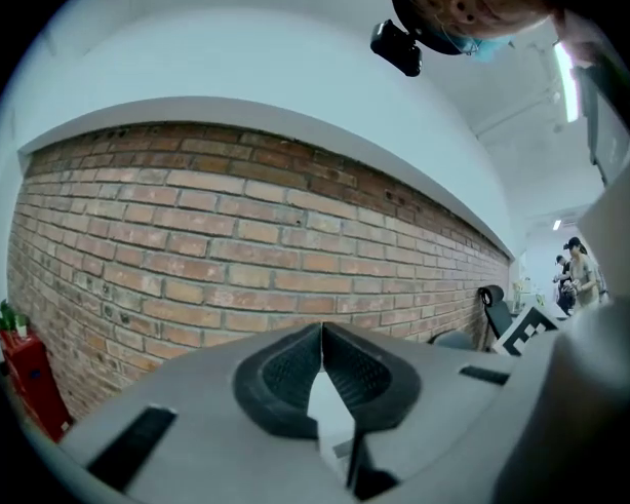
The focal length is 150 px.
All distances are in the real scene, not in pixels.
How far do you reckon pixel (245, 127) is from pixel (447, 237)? 1025mm
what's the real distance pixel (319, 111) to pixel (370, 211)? 349mm
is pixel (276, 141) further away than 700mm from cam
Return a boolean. False
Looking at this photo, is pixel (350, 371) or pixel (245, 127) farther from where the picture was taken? Pixel (245, 127)
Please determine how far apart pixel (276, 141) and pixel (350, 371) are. 560mm
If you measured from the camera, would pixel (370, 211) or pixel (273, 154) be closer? Pixel (273, 154)
